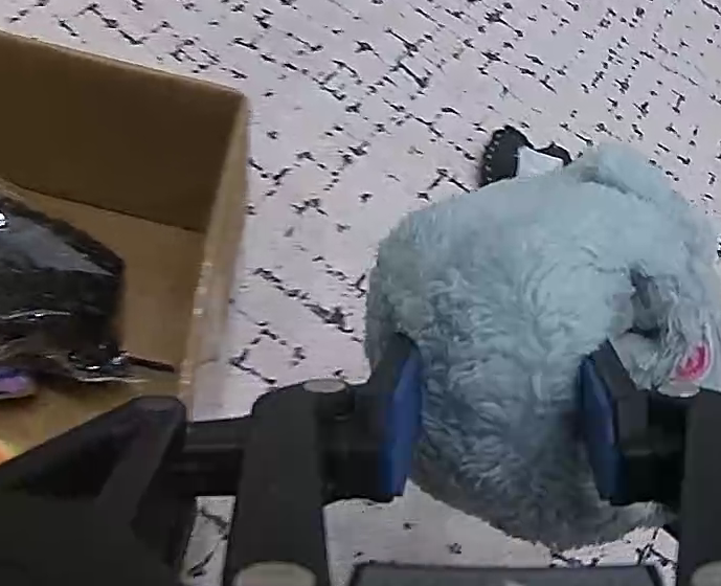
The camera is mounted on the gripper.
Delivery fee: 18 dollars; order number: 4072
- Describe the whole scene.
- A black gripper with blue pads reaches around a fluffy, pale blue plush object on a light surface with dark broken-line markings. To the left is an open cardboard box holding a dark item in clear, shiny plastic. A small black object with a white patch lies behind the plush object.
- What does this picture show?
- A robotic gripper with blue pads is positioned around a fluffy light blue plush object, next to an open cardboard box.
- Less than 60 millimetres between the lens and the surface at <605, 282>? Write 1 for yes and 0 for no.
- 0
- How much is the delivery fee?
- 18 dollars
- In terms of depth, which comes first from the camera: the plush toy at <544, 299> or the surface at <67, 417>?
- The plush toy at <544, 299> is in front.
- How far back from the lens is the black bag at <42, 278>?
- Close to 277 millimetres.
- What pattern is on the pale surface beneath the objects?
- Dark, broken crisscross lines
